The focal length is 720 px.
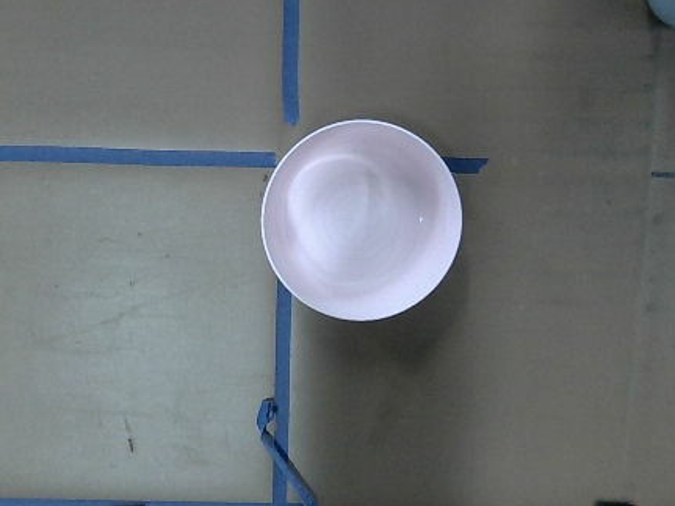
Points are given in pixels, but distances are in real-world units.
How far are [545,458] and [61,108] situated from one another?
39.8 centimetres

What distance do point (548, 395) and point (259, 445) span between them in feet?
0.656

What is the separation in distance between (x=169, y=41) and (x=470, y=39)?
191 mm

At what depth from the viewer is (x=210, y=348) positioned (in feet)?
1.588

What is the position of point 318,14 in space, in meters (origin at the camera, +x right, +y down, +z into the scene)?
(-0.012, -0.151, 0.457)

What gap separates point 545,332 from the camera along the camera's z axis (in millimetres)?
490

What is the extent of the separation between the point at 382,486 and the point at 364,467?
0.019 m

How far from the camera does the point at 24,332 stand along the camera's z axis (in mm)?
478

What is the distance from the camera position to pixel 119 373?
48.4cm

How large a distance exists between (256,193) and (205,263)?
0.057 metres

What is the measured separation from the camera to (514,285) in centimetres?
48.5

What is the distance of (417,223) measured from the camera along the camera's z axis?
1.517 feet

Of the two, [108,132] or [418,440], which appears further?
[418,440]

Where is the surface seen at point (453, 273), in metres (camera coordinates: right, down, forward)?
(0.077, 0.013, 0.482)

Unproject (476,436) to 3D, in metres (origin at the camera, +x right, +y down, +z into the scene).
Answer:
(0.095, 0.125, 0.498)

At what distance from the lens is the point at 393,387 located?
49.2cm

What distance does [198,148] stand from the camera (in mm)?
466

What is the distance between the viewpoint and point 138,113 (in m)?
0.462

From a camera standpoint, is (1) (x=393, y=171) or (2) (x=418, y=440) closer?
(1) (x=393, y=171)

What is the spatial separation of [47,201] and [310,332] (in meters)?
0.193
